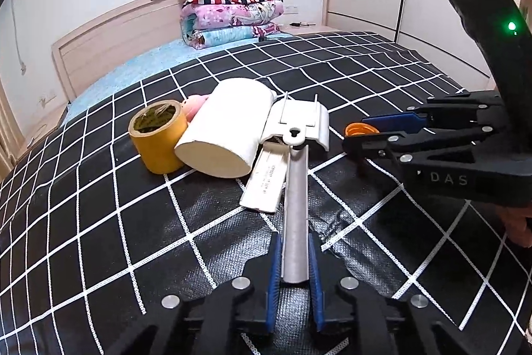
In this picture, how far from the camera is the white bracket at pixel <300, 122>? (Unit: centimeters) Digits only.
17.2

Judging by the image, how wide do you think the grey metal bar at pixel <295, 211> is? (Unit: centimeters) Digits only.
1.5

